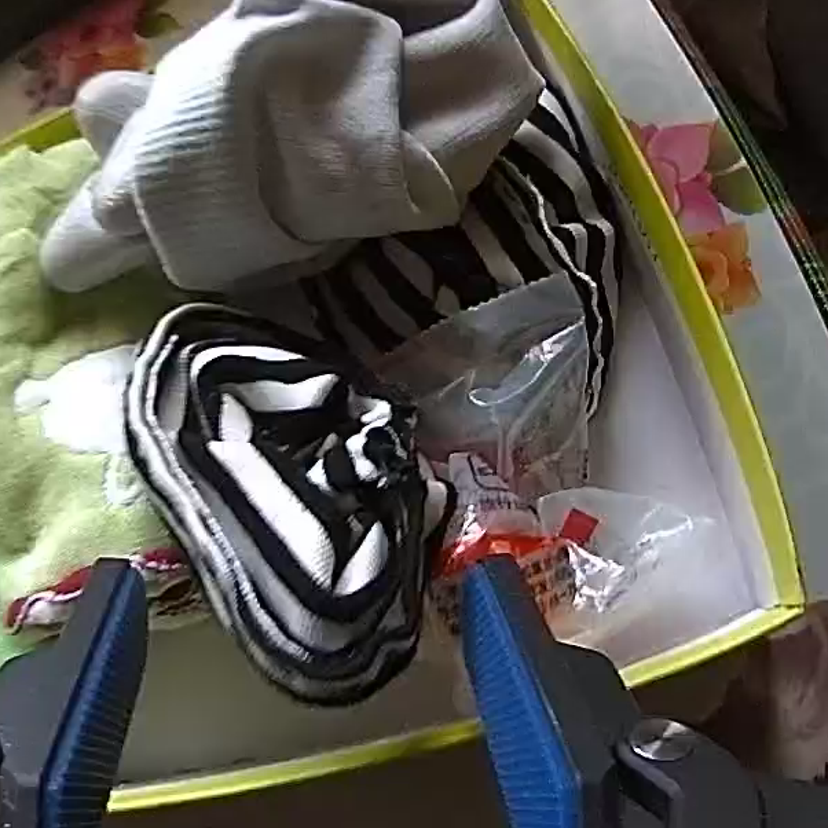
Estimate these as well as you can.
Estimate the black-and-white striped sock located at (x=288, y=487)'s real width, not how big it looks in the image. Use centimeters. I'd estimate 4.1 centimeters.
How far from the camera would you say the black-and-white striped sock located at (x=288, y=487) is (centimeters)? Its depth is about 12.5 centimeters.
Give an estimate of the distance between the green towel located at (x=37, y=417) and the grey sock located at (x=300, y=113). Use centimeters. It's about 7.8 centimeters.
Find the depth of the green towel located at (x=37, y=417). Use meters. About 0.163 meters from the camera.
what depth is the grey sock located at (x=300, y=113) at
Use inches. About 5.6 inches.
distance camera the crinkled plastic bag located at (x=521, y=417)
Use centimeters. It's roughly 14.3 centimeters from the lens.
